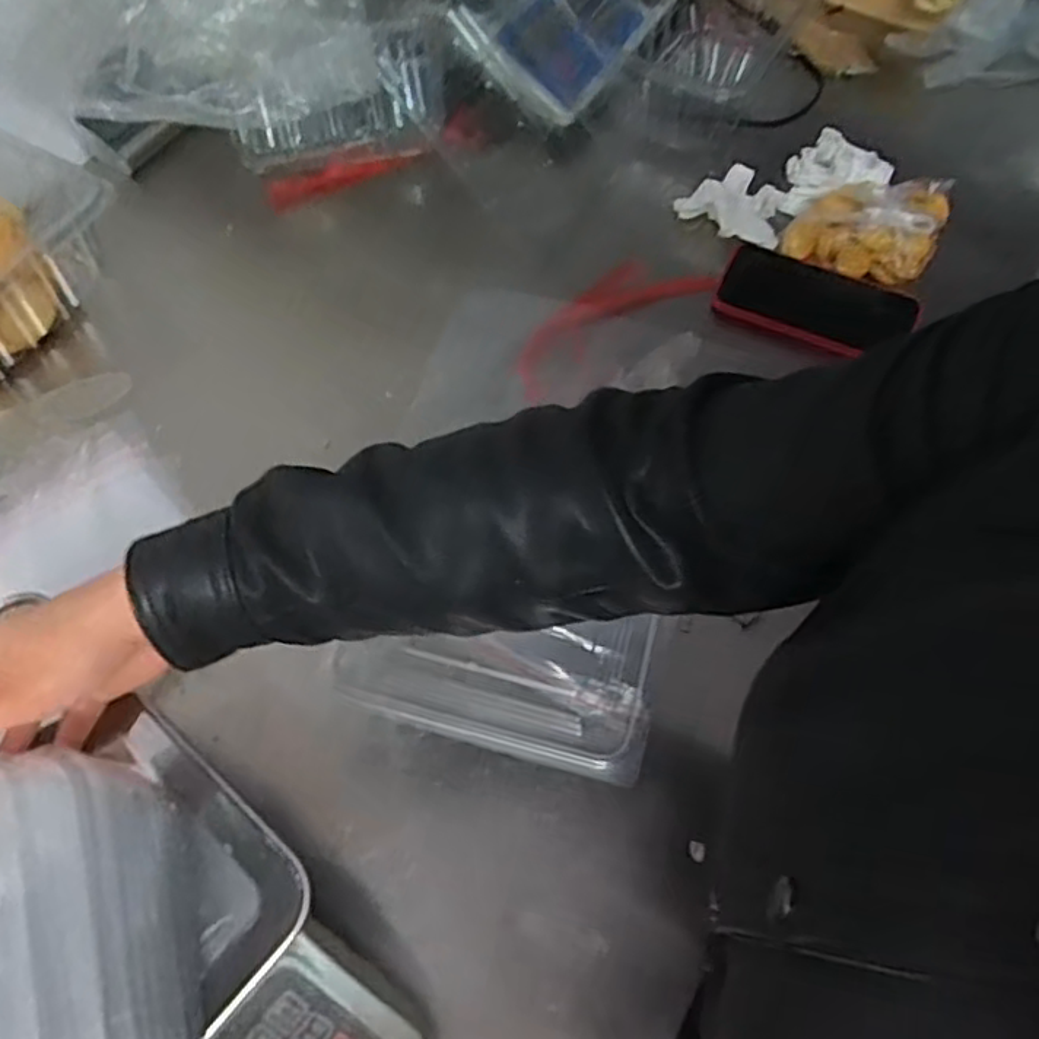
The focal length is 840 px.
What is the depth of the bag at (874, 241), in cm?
72.9
